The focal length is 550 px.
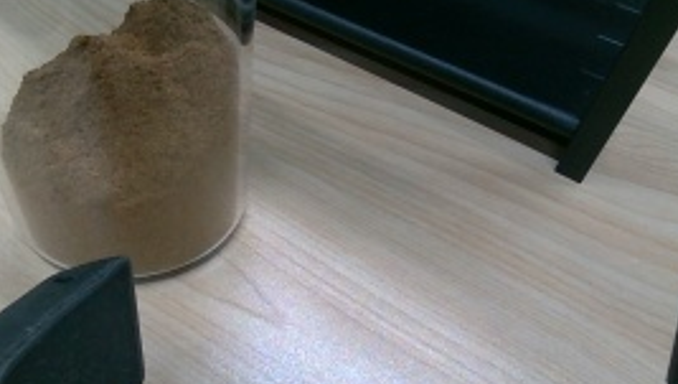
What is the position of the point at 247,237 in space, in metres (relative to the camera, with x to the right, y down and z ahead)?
(-0.018, 0.009, 0.107)

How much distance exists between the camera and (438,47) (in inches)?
6.17

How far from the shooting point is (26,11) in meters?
0.063

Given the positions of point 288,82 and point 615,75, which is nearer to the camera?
point 615,75

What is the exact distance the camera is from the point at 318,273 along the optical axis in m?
0.103

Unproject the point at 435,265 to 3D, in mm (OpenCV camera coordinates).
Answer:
(19, 15, 109)

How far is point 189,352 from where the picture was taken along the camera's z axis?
87 millimetres

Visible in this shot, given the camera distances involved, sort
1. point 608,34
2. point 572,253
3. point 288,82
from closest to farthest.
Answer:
point 572,253
point 288,82
point 608,34

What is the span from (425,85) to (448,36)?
0.017 m

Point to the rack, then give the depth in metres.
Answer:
(643, 47), 0.114 metres

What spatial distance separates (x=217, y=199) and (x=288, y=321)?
0.079 feet

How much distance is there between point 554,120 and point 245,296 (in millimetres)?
89

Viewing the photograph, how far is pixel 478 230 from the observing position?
119 millimetres

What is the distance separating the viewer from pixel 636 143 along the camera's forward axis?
6.15 inches

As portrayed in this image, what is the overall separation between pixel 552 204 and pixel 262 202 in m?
0.068

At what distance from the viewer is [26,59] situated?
0.218 feet

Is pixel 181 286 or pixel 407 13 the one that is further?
pixel 407 13

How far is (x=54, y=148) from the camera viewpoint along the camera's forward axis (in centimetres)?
7.5
